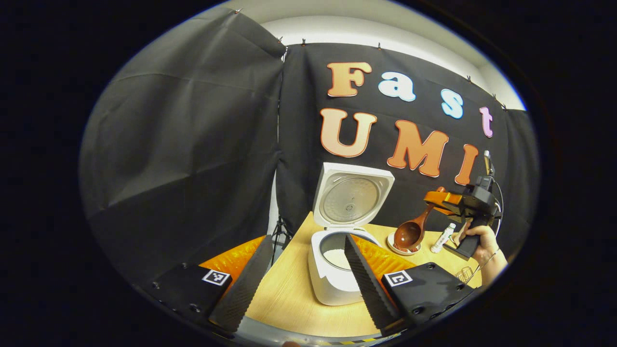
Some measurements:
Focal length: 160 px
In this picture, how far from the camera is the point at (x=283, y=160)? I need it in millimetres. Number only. 1044
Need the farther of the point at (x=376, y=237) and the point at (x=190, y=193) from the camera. point at (x=376, y=237)
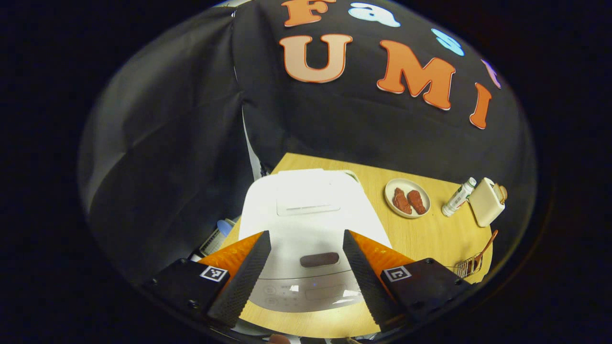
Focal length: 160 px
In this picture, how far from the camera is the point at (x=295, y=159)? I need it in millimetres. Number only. 709
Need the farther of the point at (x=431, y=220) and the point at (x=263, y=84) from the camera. point at (x=263, y=84)
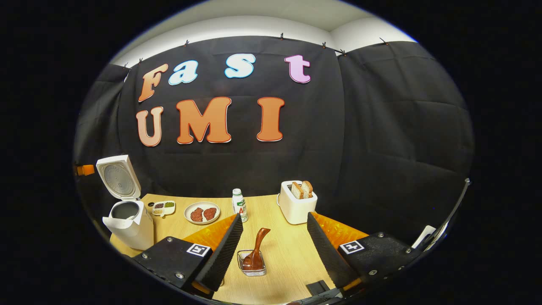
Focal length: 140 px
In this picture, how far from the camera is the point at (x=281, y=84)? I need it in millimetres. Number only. 738
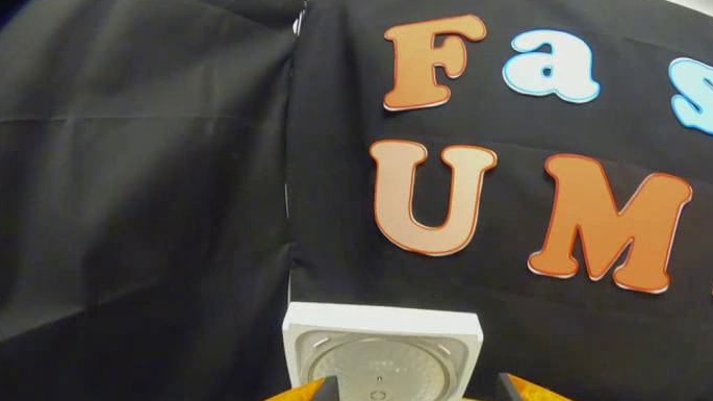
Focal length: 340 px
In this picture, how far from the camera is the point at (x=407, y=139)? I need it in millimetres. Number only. 836
